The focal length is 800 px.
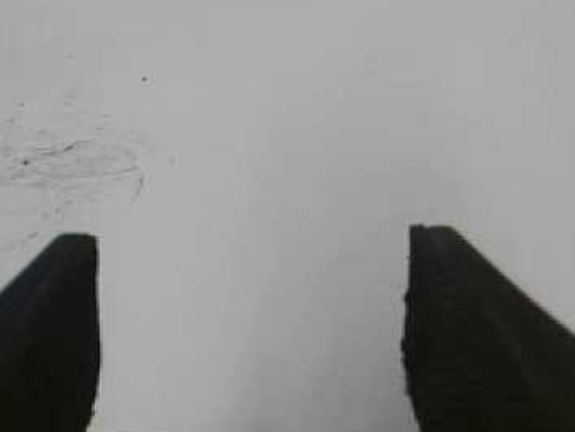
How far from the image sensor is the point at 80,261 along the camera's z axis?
0.106m

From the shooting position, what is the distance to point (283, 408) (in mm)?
355

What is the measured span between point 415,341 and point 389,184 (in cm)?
29.6

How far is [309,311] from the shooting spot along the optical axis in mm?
376

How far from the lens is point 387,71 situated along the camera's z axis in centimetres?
44.5

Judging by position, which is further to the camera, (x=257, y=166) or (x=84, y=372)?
(x=257, y=166)

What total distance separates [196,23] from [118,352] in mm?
197

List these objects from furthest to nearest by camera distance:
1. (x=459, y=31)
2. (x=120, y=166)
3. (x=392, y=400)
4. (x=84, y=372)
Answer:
(x=459, y=31) > (x=120, y=166) > (x=392, y=400) > (x=84, y=372)

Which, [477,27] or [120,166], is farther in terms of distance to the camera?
[477,27]

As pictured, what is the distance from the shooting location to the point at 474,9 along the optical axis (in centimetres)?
46.9

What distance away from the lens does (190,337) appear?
36.8cm

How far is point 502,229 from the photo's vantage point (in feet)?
1.310

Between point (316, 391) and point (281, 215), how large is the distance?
0.087 meters

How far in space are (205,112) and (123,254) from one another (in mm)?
92

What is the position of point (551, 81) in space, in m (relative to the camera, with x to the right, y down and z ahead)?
(0.146, -0.075, 0.444)

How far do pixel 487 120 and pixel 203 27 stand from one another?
0.555ft

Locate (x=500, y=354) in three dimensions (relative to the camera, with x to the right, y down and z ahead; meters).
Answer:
(0.022, 0.014, 0.087)

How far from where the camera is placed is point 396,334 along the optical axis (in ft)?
1.221

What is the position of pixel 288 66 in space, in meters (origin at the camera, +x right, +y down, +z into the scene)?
(0.001, -0.084, 0.445)

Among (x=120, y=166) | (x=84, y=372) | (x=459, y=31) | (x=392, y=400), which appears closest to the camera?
(x=84, y=372)

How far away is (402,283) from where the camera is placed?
384mm

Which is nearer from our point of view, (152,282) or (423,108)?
(152,282)

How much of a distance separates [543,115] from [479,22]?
7.1cm
